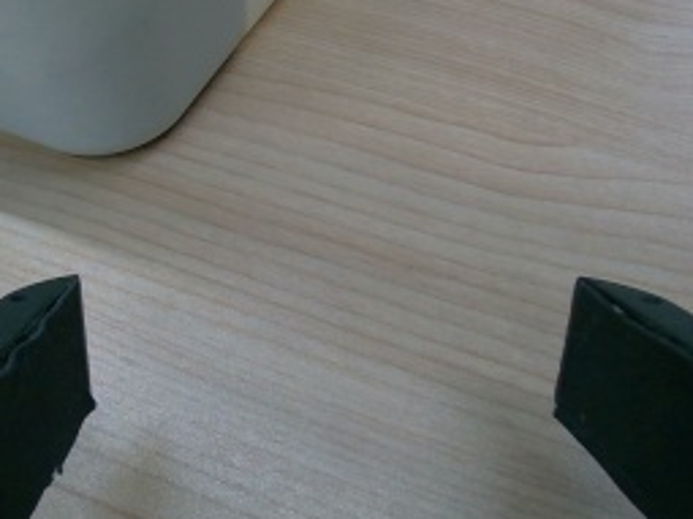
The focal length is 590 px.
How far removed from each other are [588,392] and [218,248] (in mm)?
83

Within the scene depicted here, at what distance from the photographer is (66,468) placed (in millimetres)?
107

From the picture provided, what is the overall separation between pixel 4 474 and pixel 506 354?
3.80 inches

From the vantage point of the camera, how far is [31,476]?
2.71 inches

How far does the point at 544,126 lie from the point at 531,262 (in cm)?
4.6

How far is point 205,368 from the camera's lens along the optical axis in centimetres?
12.0

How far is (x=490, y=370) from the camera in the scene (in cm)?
12.5

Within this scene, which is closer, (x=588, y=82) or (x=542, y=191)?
(x=542, y=191)

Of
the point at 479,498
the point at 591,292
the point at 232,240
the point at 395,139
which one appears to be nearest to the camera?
the point at 591,292

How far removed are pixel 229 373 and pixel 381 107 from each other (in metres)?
0.09

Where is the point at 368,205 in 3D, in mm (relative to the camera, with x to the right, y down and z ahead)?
(5, -13, 147)

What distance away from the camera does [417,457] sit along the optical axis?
0.373ft

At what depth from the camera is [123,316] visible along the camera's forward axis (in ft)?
0.41

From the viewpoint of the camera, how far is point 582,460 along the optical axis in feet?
0.38

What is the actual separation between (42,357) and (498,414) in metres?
0.09

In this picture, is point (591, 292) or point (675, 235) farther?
point (675, 235)

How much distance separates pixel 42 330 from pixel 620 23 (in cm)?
19.0

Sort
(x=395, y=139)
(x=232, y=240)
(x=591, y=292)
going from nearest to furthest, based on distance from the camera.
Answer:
1. (x=591, y=292)
2. (x=232, y=240)
3. (x=395, y=139)

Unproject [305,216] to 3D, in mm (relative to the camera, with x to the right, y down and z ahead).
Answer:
(-10, -11, 144)

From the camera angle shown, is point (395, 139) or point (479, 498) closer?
point (479, 498)

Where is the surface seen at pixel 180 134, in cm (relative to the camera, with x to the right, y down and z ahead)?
(-4.6, -3.4, 15.8)

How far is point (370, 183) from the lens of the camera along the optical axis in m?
0.15

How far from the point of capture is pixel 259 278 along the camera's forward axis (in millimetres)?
134
